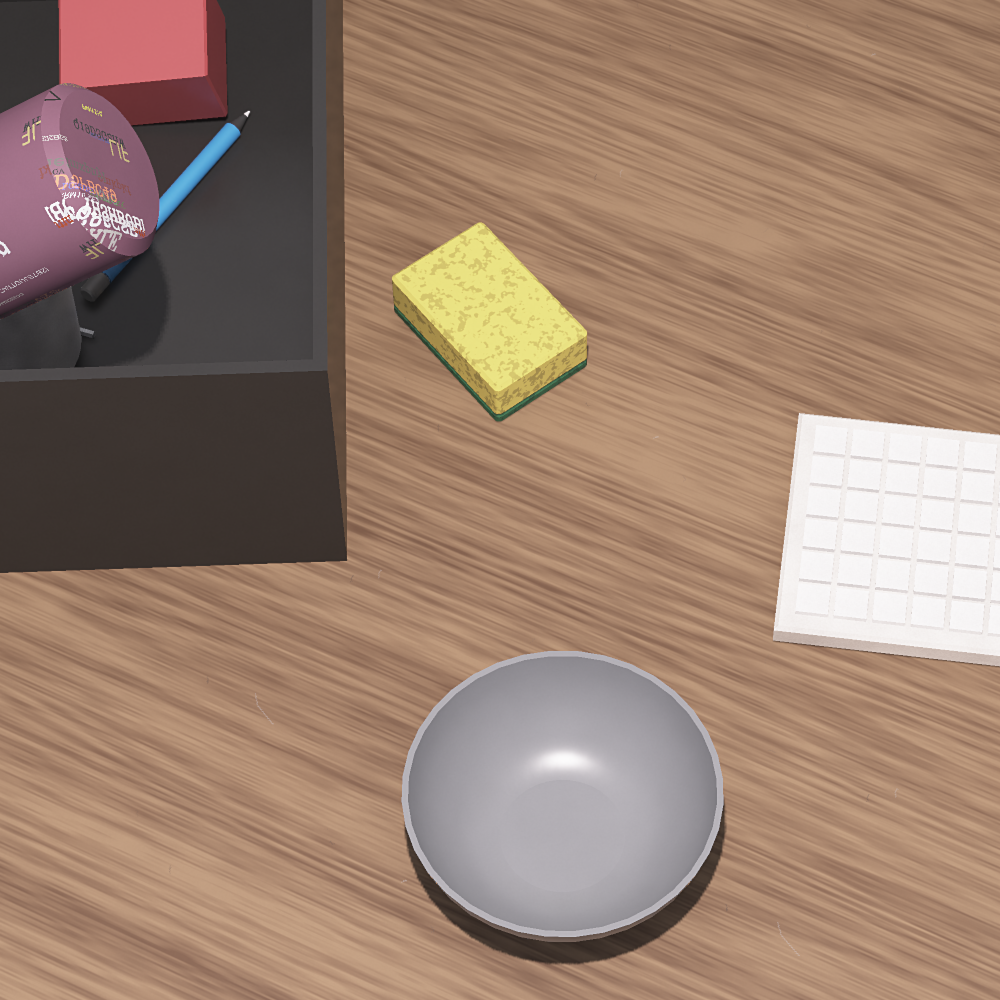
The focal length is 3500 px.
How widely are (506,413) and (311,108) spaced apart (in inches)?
9.06

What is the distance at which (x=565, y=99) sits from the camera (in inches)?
75.69

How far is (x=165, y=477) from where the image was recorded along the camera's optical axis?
1.695m

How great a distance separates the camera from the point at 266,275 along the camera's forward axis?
185.8 cm

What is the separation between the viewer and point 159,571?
176.5 cm

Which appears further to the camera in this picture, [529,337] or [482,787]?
[529,337]

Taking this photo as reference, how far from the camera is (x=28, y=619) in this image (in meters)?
1.751

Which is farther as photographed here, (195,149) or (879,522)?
(195,149)

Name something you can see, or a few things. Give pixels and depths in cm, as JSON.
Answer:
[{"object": "sponge", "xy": [489, 321], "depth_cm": 180.5}, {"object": "block", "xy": [147, 56], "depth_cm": 186.0}]

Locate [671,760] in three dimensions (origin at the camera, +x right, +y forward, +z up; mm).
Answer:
(82, 1676, -125)

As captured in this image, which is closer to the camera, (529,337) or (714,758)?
(714,758)

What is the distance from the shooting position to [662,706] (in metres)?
1.673

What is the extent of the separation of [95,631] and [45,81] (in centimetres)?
35.3

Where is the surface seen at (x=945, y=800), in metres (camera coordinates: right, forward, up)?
(0.215, 1.688, -0.145)

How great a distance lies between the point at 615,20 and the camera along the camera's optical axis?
195.2 centimetres

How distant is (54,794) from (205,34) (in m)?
0.427

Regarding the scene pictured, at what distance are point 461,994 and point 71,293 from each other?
42.5 centimetres

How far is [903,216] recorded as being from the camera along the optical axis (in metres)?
1.876
